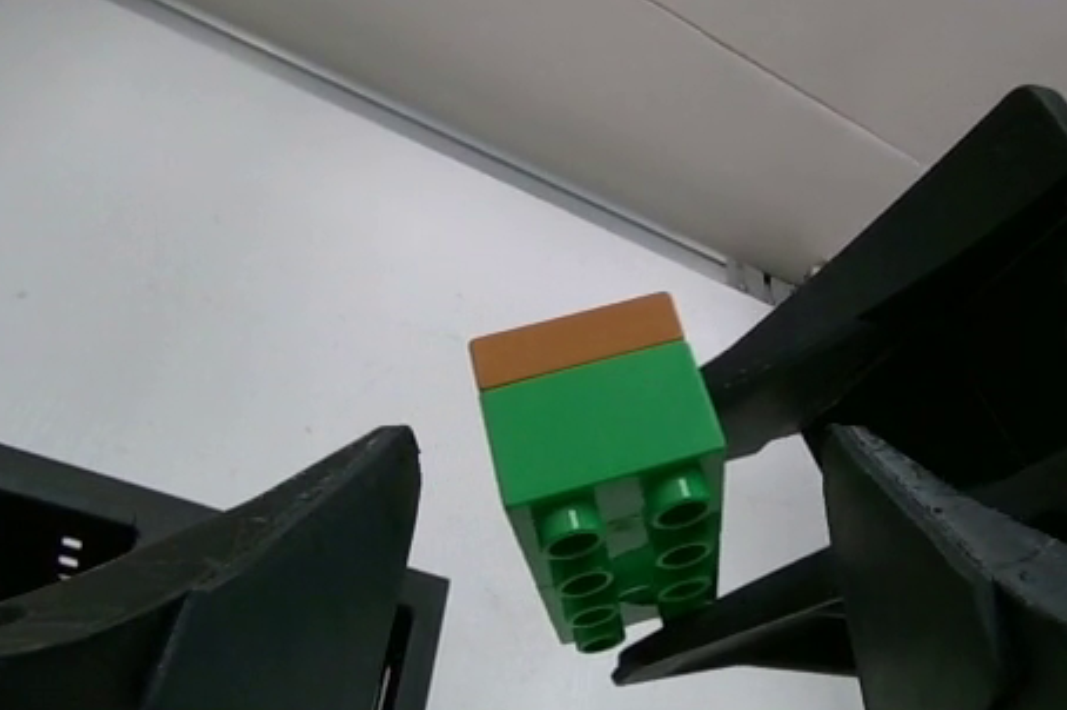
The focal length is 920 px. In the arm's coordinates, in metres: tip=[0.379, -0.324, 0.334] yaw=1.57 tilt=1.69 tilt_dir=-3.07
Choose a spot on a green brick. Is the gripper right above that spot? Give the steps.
Green brick: at (605, 447)
Where the gripper would land: (614, 444)
Gap right in the image ≈ -0.008 m
Gap up in the image ≈ -0.015 m
Image right, in the arm's axes = (cos(yaw), sin(yaw)) = (cos(1.57), sin(1.57)) = (0.001, 1.000)
Image up, in the arm's axes = (-sin(yaw), cos(yaw)) = (-1.000, 0.001)
Move = gap right × image right + gap up × image up = -0.008 × (0.001, 1.000) + (-0.015) × (-1.000, 0.001) = (0.015, -0.008) m
Target = tip + move = (0.379, -0.324) + (0.015, -0.008) = (0.394, -0.332) m
Distance to move = √(0.015² + (-0.008)²) = 0.017 m
Lined up (within 0.02 m)? 0.017 < 0.02, so yes
